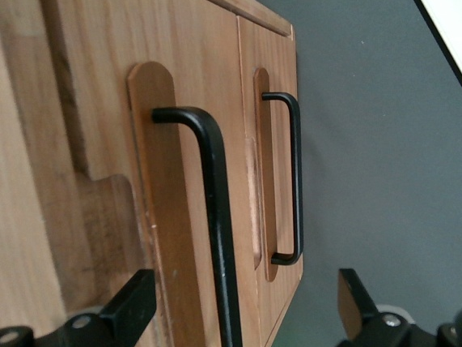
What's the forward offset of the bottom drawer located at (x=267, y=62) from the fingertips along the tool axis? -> 0.163 m
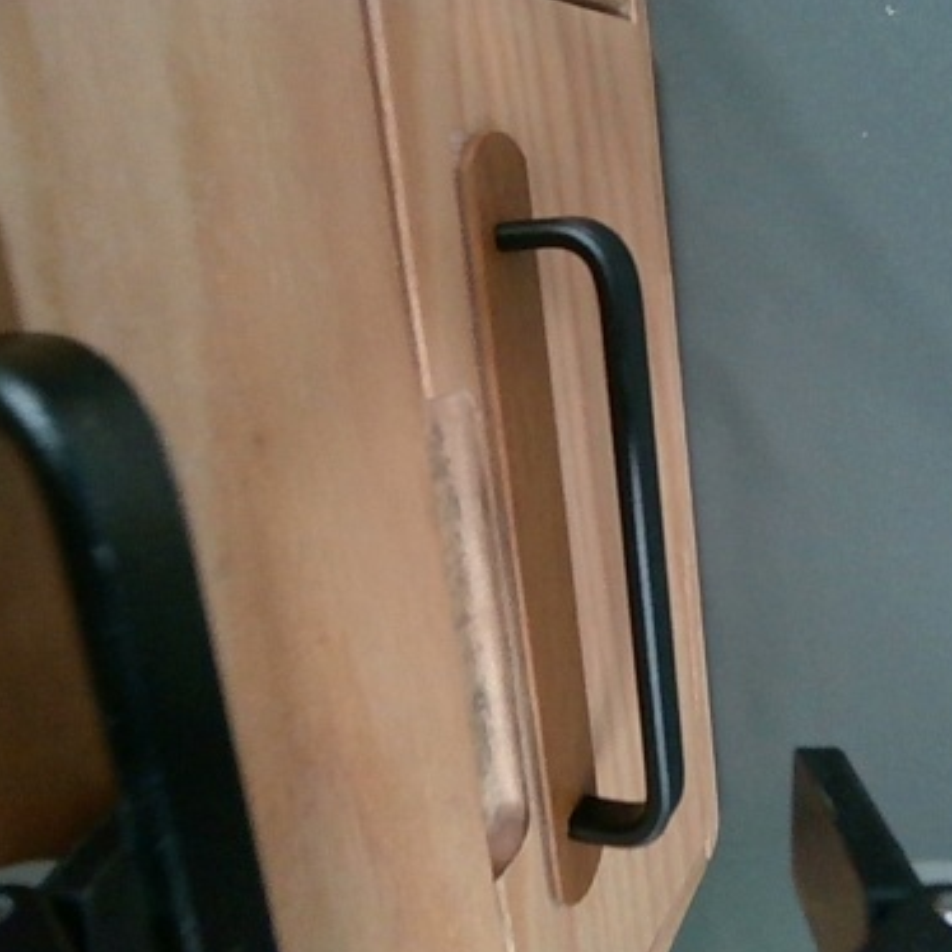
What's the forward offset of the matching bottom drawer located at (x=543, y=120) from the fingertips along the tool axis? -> 0.131 m
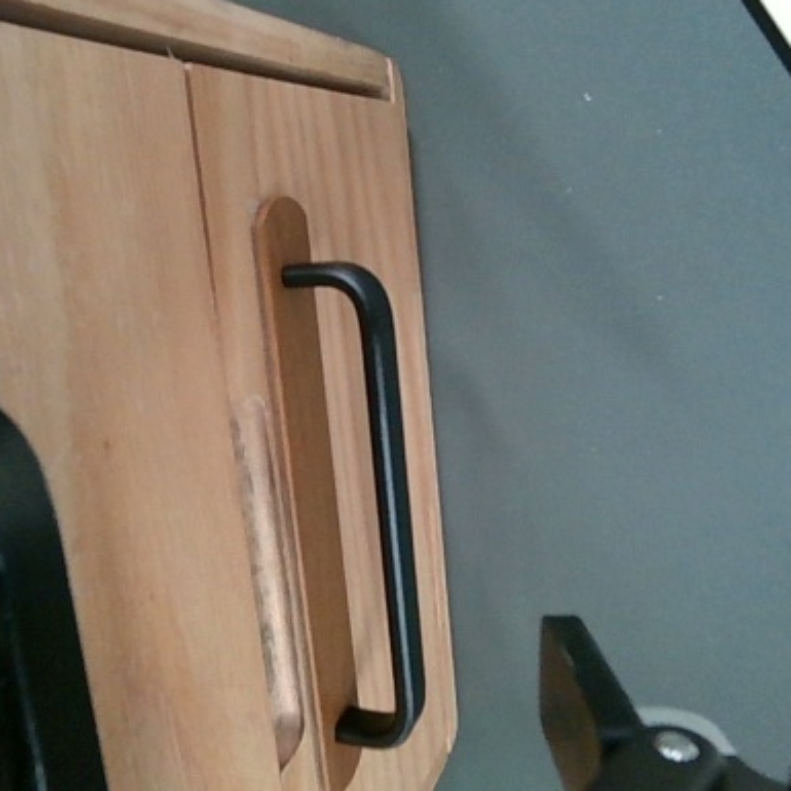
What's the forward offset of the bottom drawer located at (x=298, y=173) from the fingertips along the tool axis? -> 0.128 m
